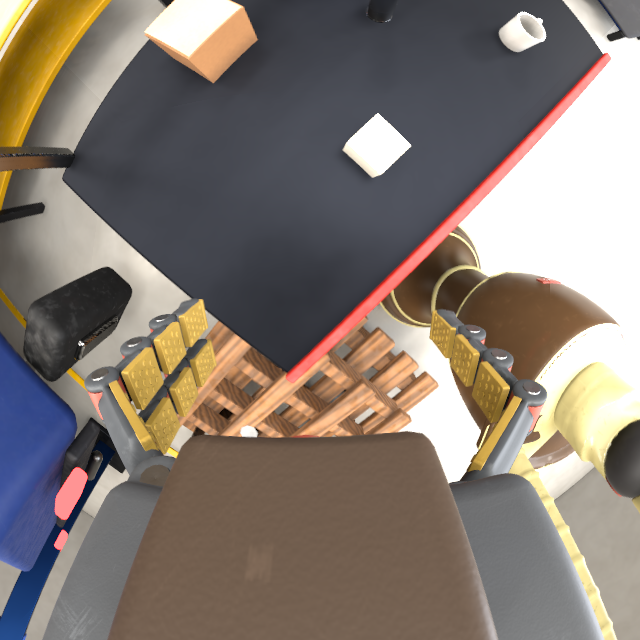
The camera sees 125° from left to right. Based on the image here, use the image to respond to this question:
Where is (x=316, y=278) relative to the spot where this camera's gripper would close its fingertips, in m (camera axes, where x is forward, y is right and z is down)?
(0.289, -0.005, -0.070)

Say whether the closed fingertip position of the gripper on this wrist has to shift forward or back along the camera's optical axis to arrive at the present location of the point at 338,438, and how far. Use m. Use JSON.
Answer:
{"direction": "back", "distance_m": 0.137}

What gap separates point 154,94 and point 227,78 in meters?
0.129

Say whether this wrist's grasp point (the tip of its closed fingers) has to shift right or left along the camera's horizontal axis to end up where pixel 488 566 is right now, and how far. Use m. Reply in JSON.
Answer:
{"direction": "right", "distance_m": 0.026}

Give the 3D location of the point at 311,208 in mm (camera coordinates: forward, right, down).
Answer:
(414, -13, -165)

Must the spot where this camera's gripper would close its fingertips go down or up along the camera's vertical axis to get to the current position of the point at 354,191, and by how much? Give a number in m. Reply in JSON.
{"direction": "up", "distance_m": 0.194}

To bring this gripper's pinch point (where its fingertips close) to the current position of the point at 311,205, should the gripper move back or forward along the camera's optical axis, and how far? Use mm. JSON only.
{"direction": "forward", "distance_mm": 243}

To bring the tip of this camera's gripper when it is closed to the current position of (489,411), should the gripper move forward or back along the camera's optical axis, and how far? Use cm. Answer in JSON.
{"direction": "back", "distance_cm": 6.8}

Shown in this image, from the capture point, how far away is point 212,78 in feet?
1.026

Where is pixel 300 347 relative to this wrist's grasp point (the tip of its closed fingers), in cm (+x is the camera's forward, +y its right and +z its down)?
(33.9, -3.4, 4.3)

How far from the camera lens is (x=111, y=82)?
92.9 cm

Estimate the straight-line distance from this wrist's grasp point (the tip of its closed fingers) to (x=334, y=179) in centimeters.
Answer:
31.1

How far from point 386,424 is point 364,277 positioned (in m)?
1.054

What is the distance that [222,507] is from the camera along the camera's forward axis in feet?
0.076

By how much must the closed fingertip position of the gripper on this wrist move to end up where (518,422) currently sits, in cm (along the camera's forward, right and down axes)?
(-9.2, 6.5, 2.9)

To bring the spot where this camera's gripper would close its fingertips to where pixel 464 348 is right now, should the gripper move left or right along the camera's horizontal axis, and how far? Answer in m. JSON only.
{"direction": "right", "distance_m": 0.067}

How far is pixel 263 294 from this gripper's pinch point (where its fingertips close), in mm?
316

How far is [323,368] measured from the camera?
1233 millimetres

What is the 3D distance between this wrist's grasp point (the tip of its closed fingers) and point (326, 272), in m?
0.296

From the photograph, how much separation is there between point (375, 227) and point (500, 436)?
396mm
